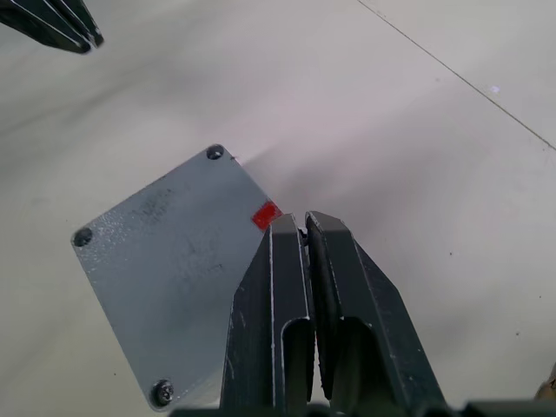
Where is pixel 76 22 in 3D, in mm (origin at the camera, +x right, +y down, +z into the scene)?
(-92, -84, 152)

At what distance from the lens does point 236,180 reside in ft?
0.453

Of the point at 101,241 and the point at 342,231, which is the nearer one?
the point at 342,231

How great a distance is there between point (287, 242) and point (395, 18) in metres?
0.251

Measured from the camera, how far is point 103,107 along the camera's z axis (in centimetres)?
24.2

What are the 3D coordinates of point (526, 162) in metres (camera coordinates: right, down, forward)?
(0.140, -0.025, 0.189)

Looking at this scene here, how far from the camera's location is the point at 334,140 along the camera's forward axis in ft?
0.673

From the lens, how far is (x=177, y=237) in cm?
12.8

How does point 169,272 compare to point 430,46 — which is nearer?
point 169,272

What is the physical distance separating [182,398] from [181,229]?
0.187 ft

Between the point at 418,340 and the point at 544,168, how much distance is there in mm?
183

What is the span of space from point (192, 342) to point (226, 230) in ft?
0.132

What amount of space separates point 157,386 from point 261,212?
6.6 centimetres

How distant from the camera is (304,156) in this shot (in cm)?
20.2

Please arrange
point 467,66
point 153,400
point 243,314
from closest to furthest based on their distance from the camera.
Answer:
1. point 243,314
2. point 153,400
3. point 467,66

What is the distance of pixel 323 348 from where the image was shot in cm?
6.6

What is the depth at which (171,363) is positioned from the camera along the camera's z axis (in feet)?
0.350

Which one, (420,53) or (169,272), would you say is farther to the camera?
(420,53)

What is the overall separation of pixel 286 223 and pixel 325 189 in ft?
0.365

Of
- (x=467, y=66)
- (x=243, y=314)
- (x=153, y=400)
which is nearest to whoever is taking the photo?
(x=243, y=314)

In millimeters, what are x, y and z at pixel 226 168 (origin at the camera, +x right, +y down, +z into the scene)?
(-22, -16, 142)

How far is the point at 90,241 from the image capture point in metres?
0.132

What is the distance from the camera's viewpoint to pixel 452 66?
227 millimetres
